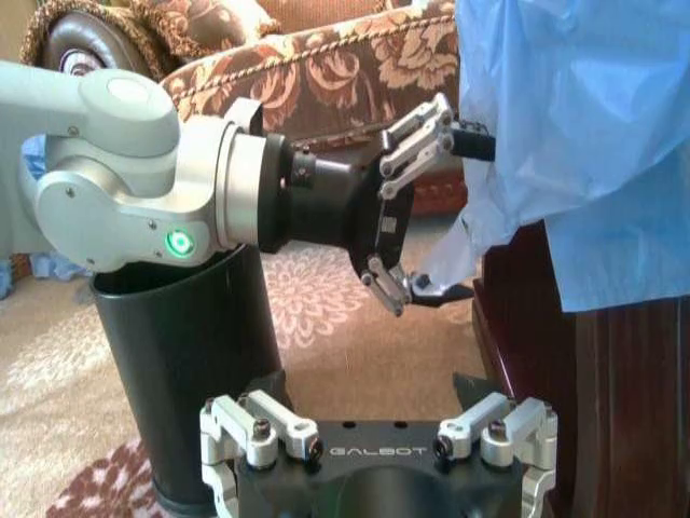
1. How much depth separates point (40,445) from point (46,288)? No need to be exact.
Close to 24 in.
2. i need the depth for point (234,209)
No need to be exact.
It's about 10 in away.
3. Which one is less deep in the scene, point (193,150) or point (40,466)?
Point (193,150) sits closer.
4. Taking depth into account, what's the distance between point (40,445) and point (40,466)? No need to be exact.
I'd say 2 in.
